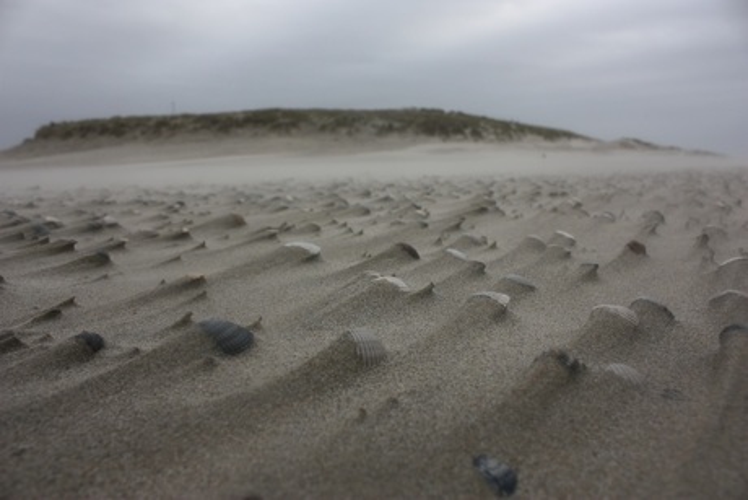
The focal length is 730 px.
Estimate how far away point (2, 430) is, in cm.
38.0
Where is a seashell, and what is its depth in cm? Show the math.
Pixel: (228, 336)
Endpoints: (199, 323), (251, 346)
Size in the image = √((251 - 199)² + (346 - 323)²) = 57 px
Real size ≈ 3.7 cm
Distance = focal length · real size / size in the image = 730 · 3.7 / 57 = 47.4 cm
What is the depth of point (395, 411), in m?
0.40
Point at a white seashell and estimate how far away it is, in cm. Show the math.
Pixel: (615, 315)
Endpoints: (592, 310), (638, 318)
Size in the image = √((638 - 592)² + (318 - 310)²) = 47 px
Real size ≈ 3.2 cm
Distance = focal length · real size / size in the image = 730 · 3.2 / 47 = 49.7 cm
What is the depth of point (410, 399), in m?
0.41
